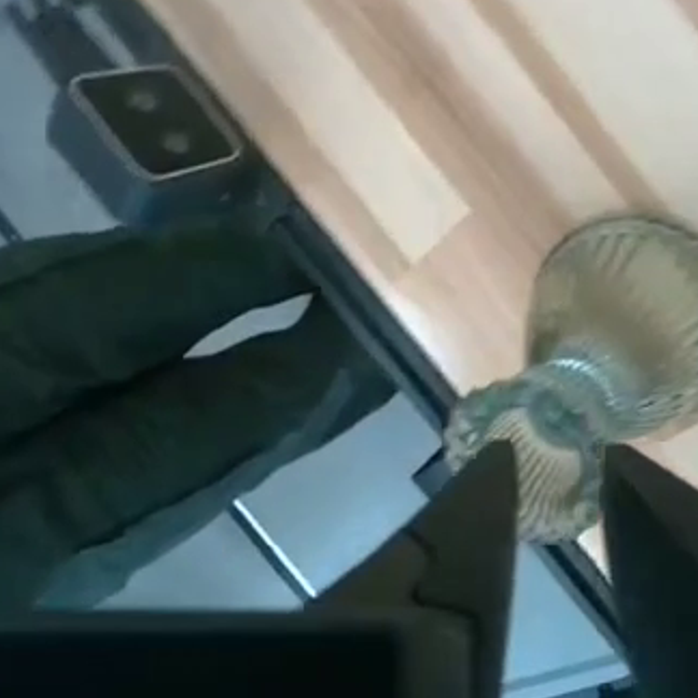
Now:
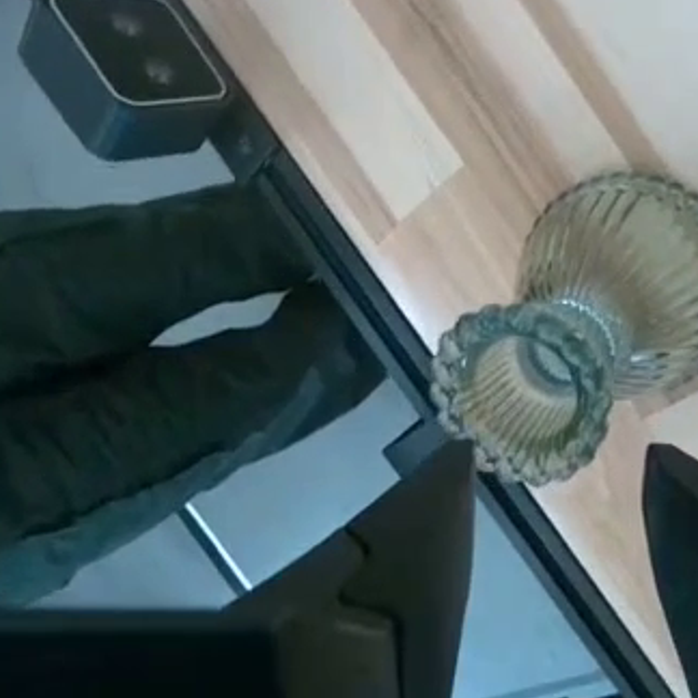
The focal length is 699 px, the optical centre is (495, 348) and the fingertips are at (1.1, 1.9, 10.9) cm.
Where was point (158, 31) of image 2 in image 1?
[173, 101]
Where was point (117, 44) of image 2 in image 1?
[137, 120]
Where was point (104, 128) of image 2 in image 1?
[129, 202]
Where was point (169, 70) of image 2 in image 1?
[185, 138]
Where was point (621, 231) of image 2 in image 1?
[625, 275]
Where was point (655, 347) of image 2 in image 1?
[664, 390]
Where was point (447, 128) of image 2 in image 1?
[451, 177]
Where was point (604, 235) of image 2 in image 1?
[608, 280]
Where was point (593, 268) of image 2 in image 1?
[599, 314]
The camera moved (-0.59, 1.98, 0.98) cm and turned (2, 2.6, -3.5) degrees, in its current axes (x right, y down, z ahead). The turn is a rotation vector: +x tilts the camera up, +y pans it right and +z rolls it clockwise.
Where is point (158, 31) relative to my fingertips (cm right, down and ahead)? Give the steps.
Same point in image 1: (173, 101)
Lens distortion: small
Corrected for the turn = (173, 101) rotated by (-2, -2.6, 3.5) degrees = (153, 103)
Disparity in y = 103 − 31 = 72 px
Pixels from centre = 103 − 348 = -245 px
Depth = (focal length × move down − pixels from centre × move ahead) ÷ disparity = (699 × 1.98 − (-245) × 0.98) ÷ 72 = (1384.02 − (-240.1)) ÷ 72 = 1624.12 ÷ 72 = 22.6 cm
Right of the camera ≈ -11.0 cm
Down from the camera ≈ -10.3 cm
Offset = (right, down, depth) − fingertips = (-11.0, -10.3, 22.6) − (1.1, 1.9, 10.9) = (-12.1, -12.2, 11.7) cm
Between the fingers? no
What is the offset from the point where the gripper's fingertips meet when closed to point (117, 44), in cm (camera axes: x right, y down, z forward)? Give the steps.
Same point in image 1: (137, 120)
Lens distortion: small
Corrected for the turn = (137, 120) rotated by (-2, -2.6, 3.5) degrees = (115, 119)
Disparity in y = 119 − 44 = 75 px
Pixels from centre = 119 − 348 = -229 px
Depth = (focal length × move down − pixels from centre × move ahead) ÷ disparity = (699 × 1.98 − (-229) × 0.98) ÷ 75 = (1384.02 − (-224.42)) ÷ 75 = 1608.44 ÷ 75 = 21.4 cm
Right of the camera ≈ -11.8 cm
Down from the camera ≈ -9.4 cm
Offset = (right, down, depth) − fingertips = (-11.8, -9.4, 21.4) − (1.1, 1.9, 10.9) = (-12.9, -11.3, 10.5) cm
Between the fingers? no
